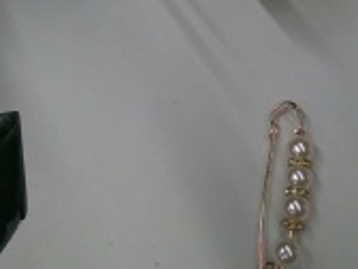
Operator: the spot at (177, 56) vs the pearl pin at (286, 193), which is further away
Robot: the spot at (177, 56)
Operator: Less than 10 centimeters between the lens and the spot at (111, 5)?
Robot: no
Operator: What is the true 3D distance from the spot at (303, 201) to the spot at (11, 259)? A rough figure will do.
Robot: about 13 centimeters
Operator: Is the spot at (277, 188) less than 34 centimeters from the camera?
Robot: yes
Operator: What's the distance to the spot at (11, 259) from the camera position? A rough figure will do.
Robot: about 21 centimeters
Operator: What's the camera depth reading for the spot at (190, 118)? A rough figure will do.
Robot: about 22 centimeters
